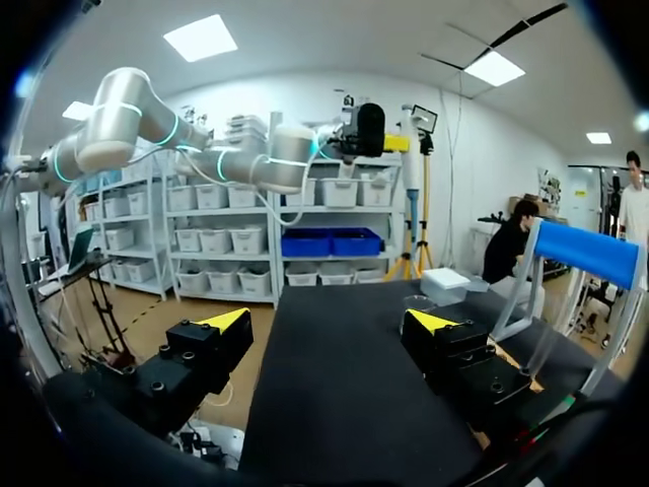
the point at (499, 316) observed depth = 40.6 cm
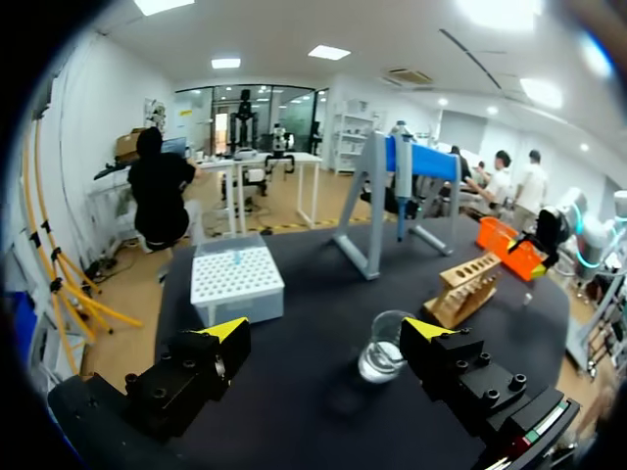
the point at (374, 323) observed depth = 21.1 cm
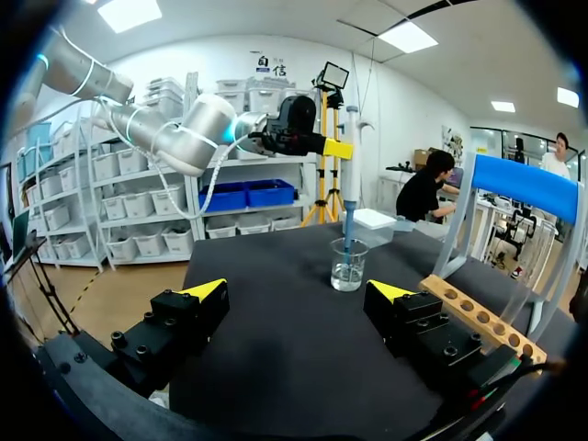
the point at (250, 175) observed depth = 212.9 cm
